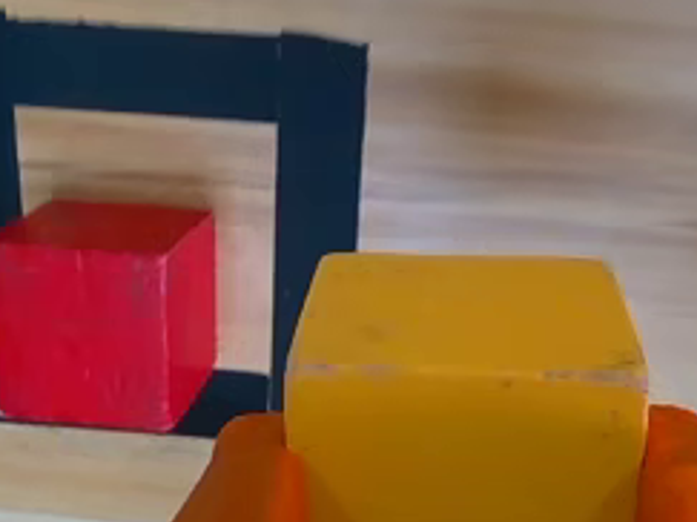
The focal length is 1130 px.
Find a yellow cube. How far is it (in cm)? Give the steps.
Position in the image: (466, 394)
Endpoints: (292, 451), (639, 460)
Size in the image = √((639 − 292)² + (460 − 451)²) = 347 px
Physical size ≈ 4.0 cm
Distance = focal length × physical size / size in the image = 1130 × 4.0 / 347 = 13.0 cm
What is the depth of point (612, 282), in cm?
14.7
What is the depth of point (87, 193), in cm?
26.8
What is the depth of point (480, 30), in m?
0.24
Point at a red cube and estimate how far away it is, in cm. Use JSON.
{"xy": [96, 285], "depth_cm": 23.3}
